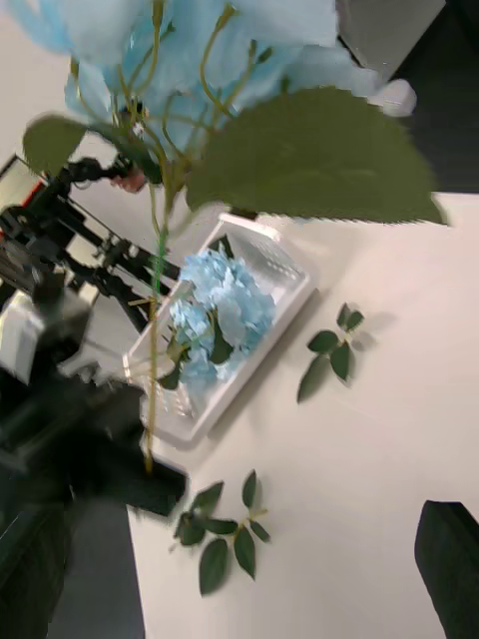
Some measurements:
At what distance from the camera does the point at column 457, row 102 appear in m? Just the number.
1.756
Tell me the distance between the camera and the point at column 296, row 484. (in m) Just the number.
0.468
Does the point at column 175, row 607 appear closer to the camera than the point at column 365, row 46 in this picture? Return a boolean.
True
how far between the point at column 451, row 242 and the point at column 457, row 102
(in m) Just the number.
1.734
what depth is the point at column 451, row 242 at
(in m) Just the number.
0.472
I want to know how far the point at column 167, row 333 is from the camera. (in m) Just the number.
0.822
